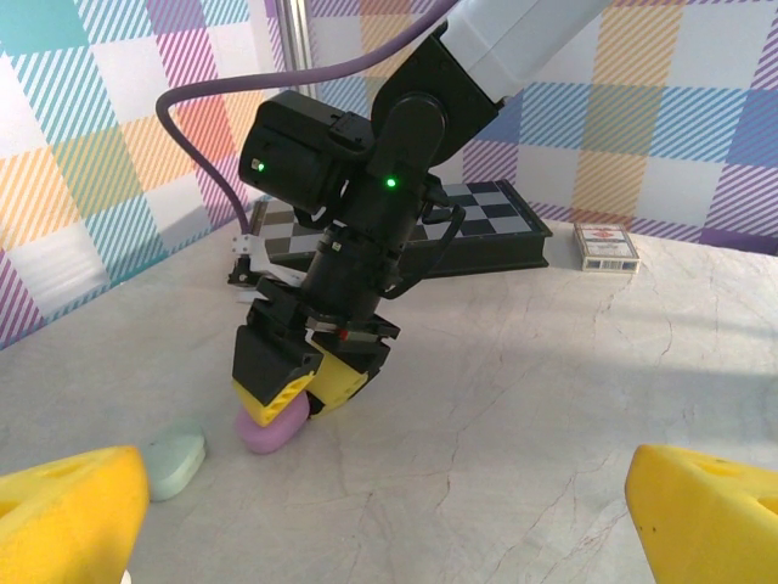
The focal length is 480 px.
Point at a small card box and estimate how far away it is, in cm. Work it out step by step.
Location: (607, 247)
Opposite edges: (579, 246), (634, 249)
Span in the image = √((634 - 579)² + (249 - 246)²) = 55 px
Real span ≈ 6.0 cm
Depth = focal length · real span / span in the image = 480 · 6.0 / 55 = 52.4 cm
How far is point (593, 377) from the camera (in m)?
0.404
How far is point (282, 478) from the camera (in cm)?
34.0
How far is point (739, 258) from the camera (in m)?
0.547
